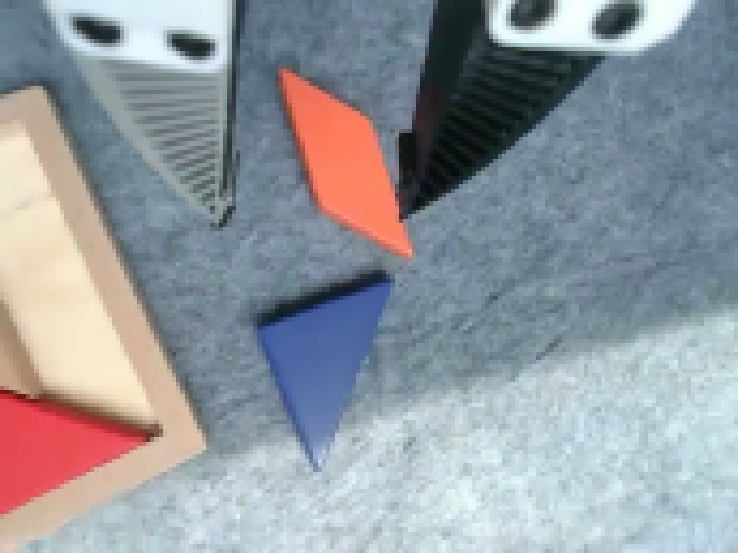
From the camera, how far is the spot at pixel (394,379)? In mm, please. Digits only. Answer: 172
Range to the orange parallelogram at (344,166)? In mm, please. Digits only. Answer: 168
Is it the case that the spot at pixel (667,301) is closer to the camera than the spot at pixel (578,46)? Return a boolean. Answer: False
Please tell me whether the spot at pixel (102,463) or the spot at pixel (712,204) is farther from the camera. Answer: spot at pixel (712,204)
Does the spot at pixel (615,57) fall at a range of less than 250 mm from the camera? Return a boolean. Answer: True
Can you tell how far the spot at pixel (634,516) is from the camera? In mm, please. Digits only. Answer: 179
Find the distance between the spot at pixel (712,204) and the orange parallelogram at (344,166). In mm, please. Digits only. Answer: 144
